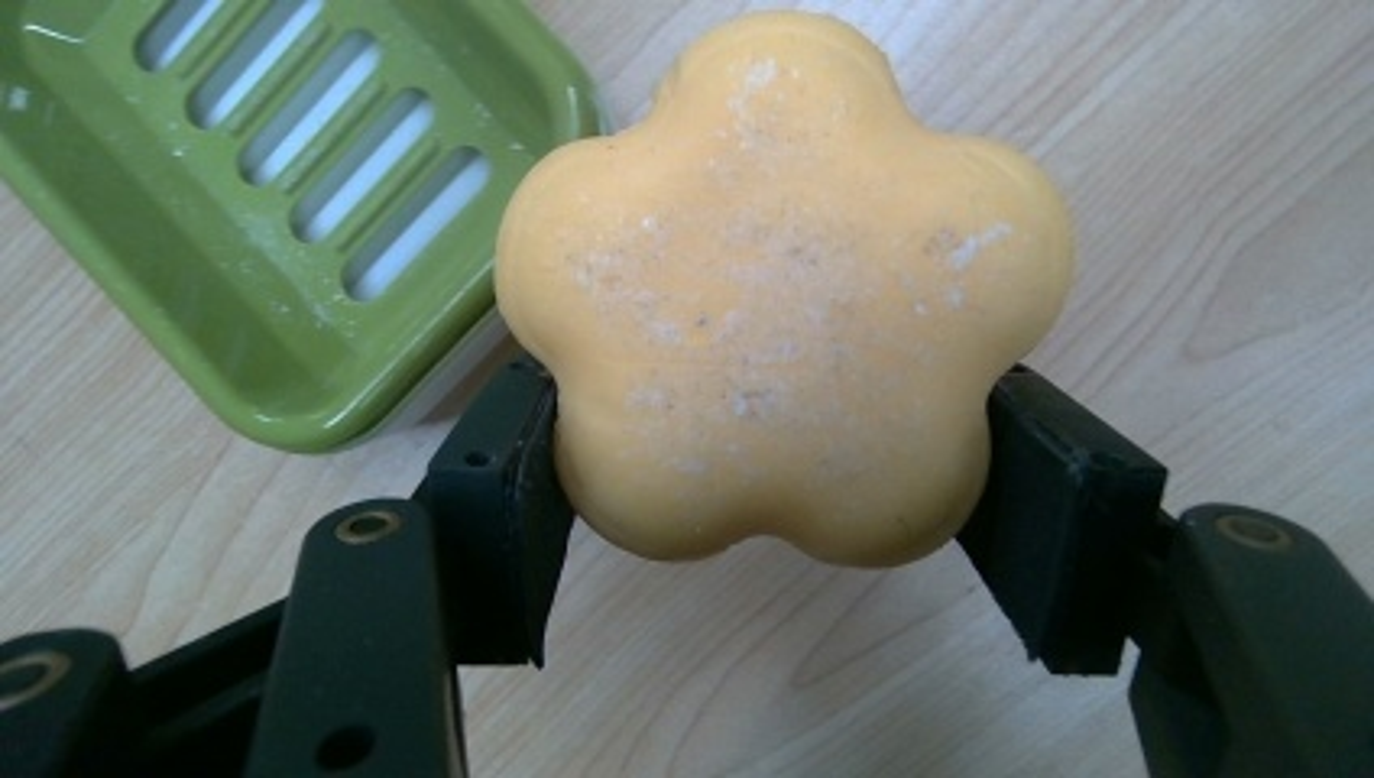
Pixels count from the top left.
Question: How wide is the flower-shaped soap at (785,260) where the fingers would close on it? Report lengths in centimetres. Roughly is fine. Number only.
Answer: 6

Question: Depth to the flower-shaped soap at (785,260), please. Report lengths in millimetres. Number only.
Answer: 73

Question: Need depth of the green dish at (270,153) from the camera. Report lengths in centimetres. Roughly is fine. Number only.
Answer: 16

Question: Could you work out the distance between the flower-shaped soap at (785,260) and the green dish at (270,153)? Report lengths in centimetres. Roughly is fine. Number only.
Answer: 14

